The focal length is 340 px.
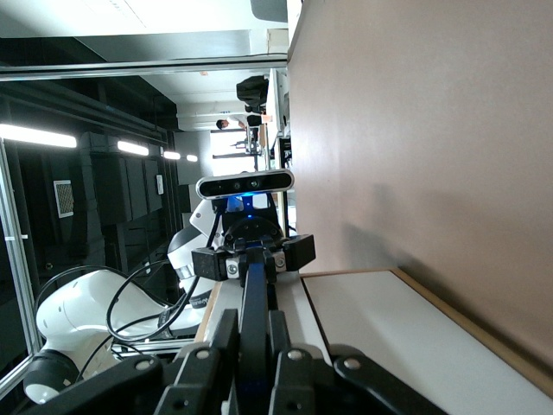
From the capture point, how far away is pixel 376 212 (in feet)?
1.48

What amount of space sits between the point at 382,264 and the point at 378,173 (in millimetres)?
121

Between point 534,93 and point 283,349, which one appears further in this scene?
point 534,93

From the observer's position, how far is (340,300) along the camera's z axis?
0.29m

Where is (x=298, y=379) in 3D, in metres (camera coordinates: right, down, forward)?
(0.006, 0.053, 0.103)

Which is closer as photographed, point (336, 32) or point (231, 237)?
point (231, 237)

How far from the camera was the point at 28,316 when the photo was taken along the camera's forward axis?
4.563 ft

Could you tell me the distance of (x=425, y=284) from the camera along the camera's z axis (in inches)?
12.90

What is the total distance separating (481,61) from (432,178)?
10.5cm

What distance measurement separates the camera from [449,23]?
0.841ft

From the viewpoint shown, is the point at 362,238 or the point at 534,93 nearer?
the point at 534,93

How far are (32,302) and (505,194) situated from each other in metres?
1.74

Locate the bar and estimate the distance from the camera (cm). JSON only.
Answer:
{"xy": [253, 284], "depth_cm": 19.8}

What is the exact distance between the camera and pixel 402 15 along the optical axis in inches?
13.15

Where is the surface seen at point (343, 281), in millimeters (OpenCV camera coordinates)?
(67, 75, 345)

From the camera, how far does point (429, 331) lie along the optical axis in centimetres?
23.3

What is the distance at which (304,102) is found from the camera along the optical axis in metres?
1.00

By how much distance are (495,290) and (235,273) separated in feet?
0.65
